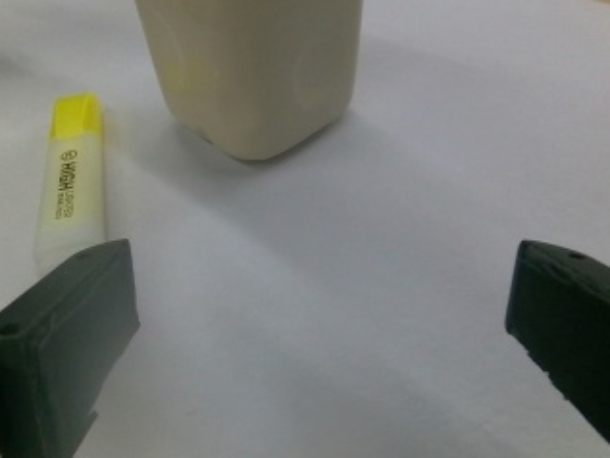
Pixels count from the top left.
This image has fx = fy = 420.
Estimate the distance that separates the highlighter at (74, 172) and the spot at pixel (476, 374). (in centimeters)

The distance is about 17.5 cm.

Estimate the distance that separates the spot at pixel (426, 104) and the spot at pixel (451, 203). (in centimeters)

The distance is about 7.5 cm.

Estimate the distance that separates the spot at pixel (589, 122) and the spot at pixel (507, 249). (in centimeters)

The distance is about 10.6 cm.

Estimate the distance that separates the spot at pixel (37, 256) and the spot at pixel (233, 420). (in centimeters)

The distance is about 9.5 cm.

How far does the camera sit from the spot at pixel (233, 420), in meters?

The camera is 0.124 m from the spot at pixel (233, 420).

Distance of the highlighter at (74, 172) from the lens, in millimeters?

It's about 176 mm away.

